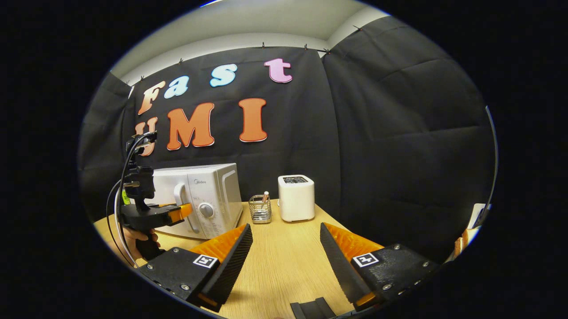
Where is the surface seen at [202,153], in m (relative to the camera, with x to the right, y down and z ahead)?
(-0.470, -0.062, 0.710)

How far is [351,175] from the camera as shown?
745 millimetres

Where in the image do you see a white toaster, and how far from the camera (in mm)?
(296, 197), 440 mm

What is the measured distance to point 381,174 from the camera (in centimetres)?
57.1

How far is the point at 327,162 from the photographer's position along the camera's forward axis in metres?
0.816

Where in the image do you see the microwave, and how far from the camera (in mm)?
(213, 195), 308 mm

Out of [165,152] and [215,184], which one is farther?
[165,152]

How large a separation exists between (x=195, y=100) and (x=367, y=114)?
1028 mm

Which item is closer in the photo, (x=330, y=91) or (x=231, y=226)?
(x=231, y=226)

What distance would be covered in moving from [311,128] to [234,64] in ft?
2.473

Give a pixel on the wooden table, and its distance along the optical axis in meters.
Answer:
[284, 266], 0.236 meters

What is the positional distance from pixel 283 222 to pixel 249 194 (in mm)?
366

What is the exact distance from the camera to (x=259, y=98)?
2.460ft

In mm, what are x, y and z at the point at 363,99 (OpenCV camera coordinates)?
(446, -414, 638)

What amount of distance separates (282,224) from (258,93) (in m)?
0.792

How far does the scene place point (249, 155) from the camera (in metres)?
0.758

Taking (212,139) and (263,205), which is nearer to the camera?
(263,205)

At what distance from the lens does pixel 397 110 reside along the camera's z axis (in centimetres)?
46.7

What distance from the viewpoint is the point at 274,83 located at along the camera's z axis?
76.0 cm

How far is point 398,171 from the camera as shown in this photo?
0.491m
